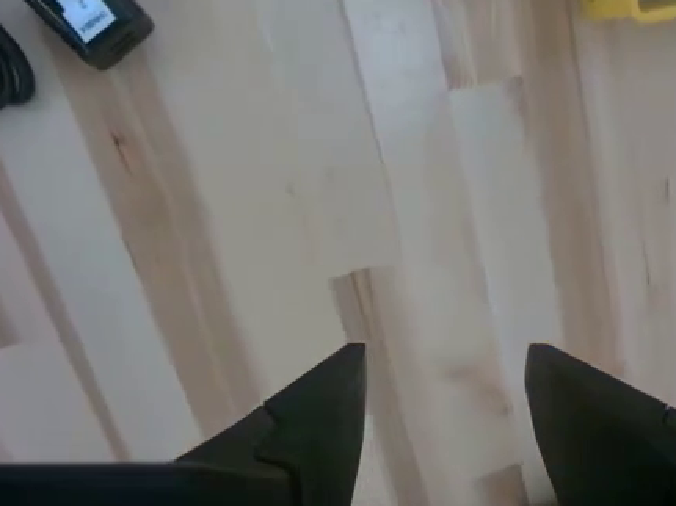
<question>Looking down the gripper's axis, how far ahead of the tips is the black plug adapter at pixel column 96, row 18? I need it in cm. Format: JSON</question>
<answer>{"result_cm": 12.1}</answer>
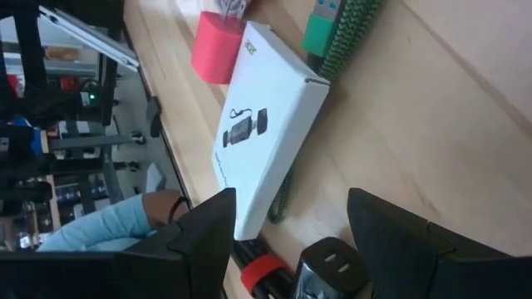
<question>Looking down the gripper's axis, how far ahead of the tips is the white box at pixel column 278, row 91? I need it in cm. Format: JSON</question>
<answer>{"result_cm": 4.0}</answer>
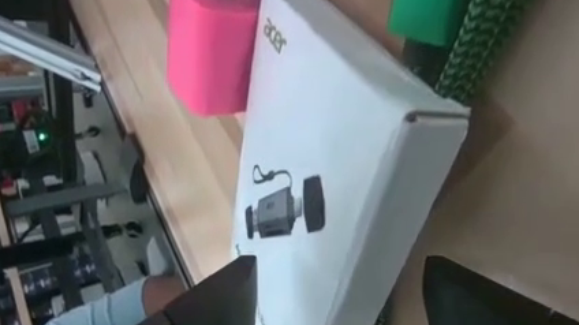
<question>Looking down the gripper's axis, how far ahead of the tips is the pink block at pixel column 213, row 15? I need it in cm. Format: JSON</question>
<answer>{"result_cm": 4.9}</answer>
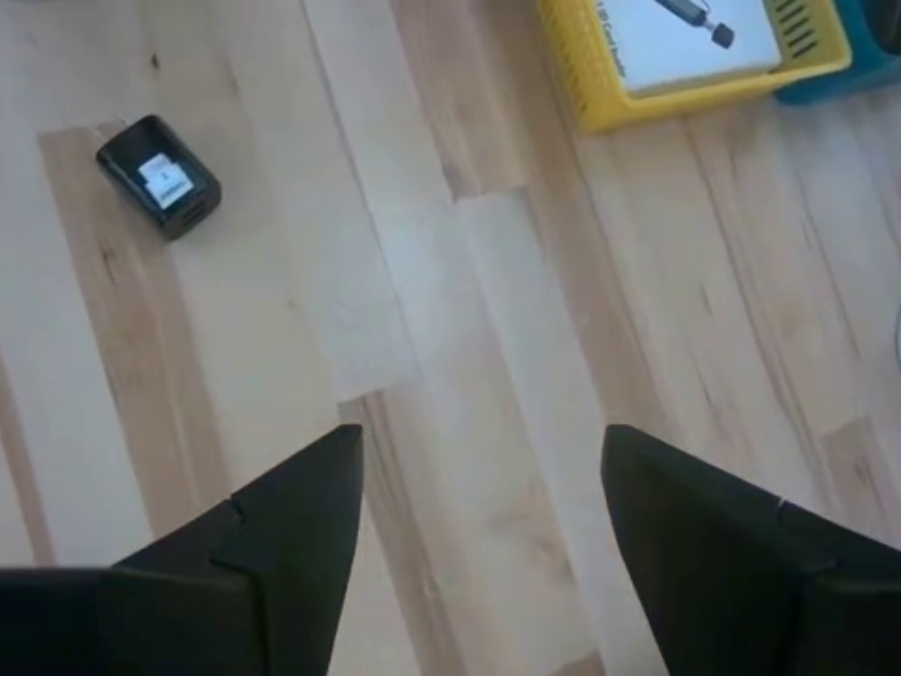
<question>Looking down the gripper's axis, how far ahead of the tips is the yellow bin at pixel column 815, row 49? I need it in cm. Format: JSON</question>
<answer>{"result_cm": 27.2}</answer>
